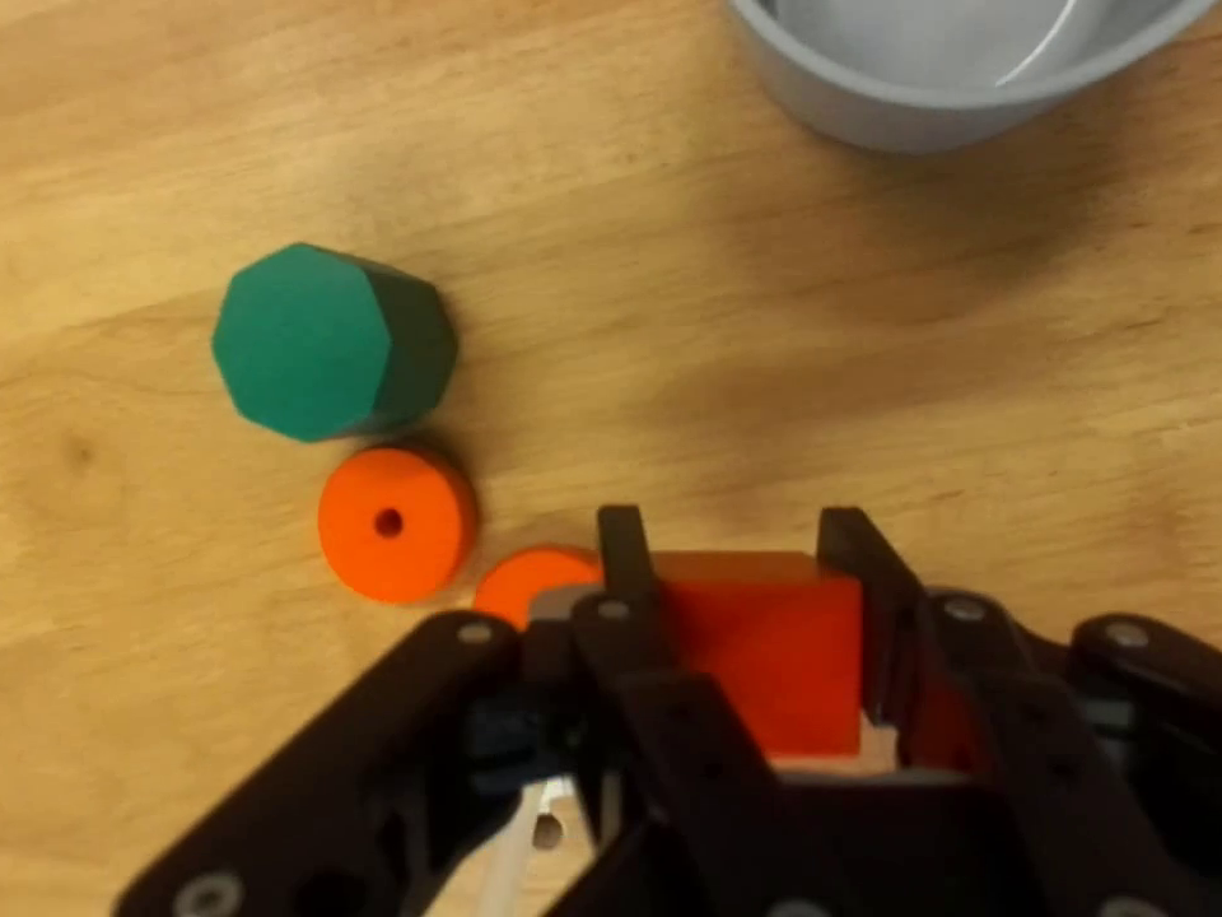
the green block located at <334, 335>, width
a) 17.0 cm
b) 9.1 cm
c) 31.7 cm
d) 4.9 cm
d
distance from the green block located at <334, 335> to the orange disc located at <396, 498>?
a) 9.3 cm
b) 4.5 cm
b
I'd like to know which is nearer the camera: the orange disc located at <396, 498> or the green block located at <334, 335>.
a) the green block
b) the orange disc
a
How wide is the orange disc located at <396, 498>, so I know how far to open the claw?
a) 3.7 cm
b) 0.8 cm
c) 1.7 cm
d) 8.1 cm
a
